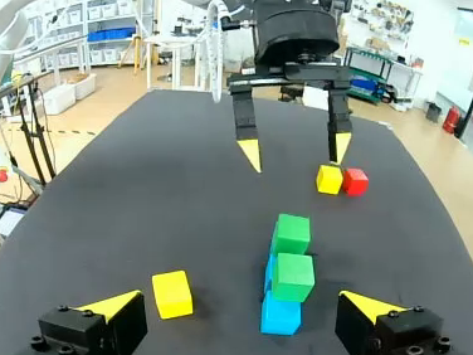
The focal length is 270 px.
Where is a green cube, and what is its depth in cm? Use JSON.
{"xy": [294, 277], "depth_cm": 20.2}
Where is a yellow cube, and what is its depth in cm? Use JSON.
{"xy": [171, 287], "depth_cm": 21.0}
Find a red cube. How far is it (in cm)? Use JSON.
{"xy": [356, 180], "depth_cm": 38.0}
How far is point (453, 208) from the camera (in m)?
1.787
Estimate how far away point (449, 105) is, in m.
3.535
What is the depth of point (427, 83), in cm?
370.5
